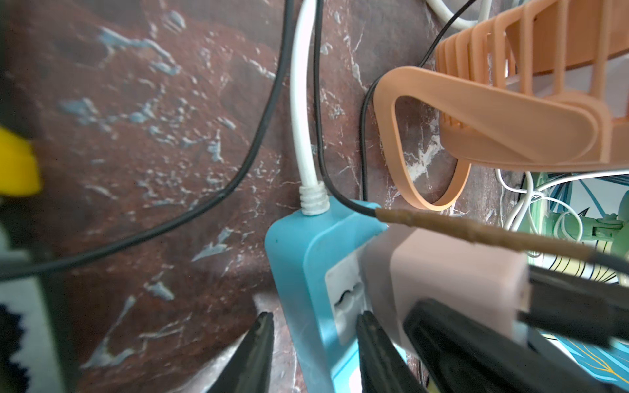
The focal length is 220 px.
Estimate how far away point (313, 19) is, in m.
0.103
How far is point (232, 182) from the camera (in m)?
0.090
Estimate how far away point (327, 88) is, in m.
0.117
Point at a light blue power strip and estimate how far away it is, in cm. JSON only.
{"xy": [306, 243], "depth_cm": 8.0}
